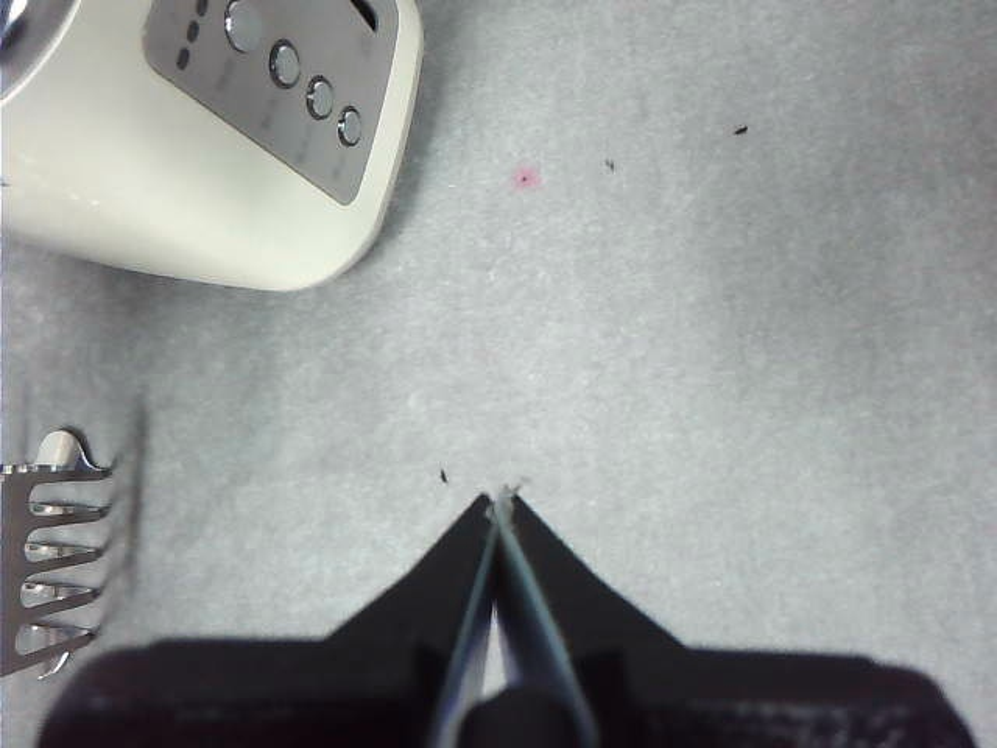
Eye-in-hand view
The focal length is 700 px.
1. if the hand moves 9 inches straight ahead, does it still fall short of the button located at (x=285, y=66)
No.
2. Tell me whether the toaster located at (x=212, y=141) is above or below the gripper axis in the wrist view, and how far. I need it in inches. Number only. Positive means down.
-2.4
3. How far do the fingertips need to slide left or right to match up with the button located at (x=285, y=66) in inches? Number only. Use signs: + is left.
2.7
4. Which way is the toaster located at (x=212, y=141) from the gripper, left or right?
left
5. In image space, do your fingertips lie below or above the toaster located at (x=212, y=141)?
Below.
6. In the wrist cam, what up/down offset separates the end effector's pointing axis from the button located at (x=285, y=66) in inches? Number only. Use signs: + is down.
-3.2
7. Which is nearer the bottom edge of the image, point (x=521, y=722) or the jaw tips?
Point (x=521, y=722).
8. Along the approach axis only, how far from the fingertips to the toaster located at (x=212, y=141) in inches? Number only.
3.7
